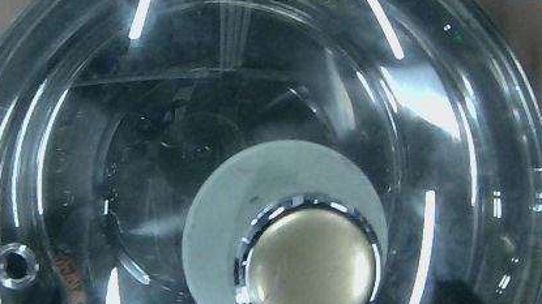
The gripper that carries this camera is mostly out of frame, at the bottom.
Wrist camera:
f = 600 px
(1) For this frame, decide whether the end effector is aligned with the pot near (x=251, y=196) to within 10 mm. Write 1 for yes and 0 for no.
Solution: 0
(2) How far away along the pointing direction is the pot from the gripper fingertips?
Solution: About 24 mm.
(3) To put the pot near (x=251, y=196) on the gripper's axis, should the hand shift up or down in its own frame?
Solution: Up.
